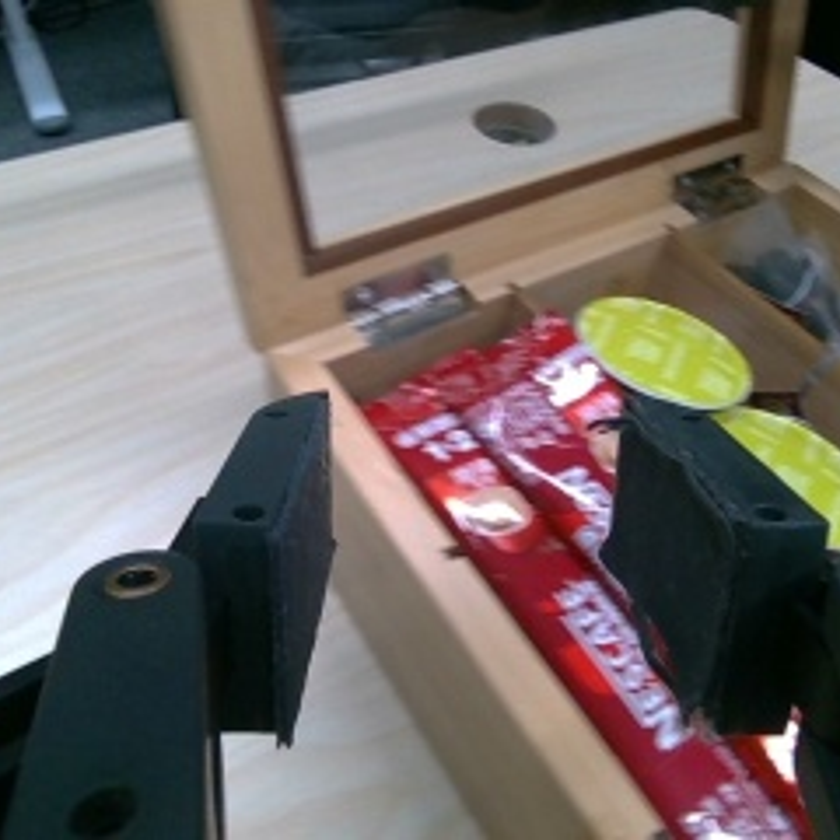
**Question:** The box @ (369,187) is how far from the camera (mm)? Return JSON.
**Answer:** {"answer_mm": 232}

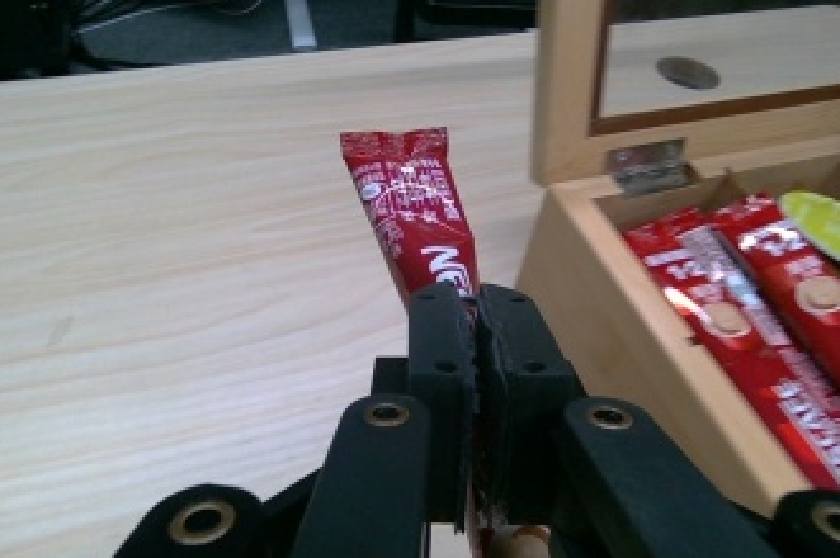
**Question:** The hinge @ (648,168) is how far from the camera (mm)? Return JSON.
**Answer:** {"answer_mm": 224}

